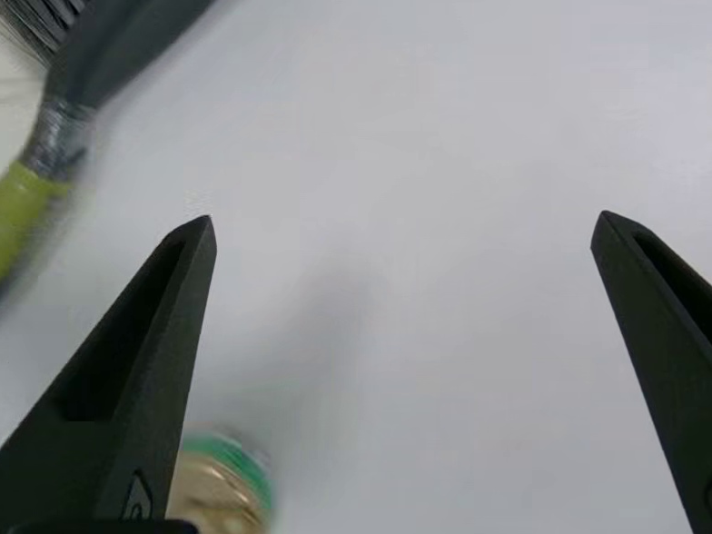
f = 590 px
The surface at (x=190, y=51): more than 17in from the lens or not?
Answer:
no
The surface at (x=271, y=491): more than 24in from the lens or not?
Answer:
no
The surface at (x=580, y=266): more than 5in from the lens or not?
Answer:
yes
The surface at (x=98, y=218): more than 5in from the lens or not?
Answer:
yes
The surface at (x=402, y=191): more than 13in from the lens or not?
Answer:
no
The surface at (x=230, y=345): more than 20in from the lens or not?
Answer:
no
